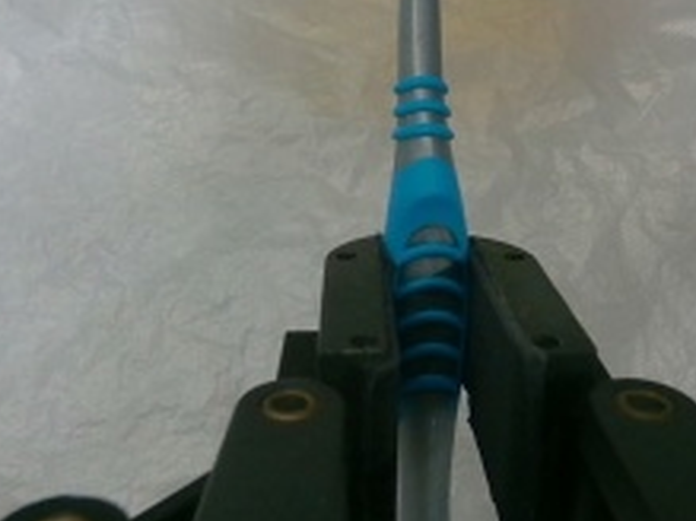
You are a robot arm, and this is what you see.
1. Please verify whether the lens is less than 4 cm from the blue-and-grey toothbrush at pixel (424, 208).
No.
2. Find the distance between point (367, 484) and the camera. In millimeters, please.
75 mm.
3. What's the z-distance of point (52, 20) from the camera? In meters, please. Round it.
0.19 m.
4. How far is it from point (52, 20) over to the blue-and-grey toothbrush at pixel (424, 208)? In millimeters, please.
139 mm.
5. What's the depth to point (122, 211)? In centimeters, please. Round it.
17 cm.
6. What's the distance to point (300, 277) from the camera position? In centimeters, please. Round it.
17 cm.
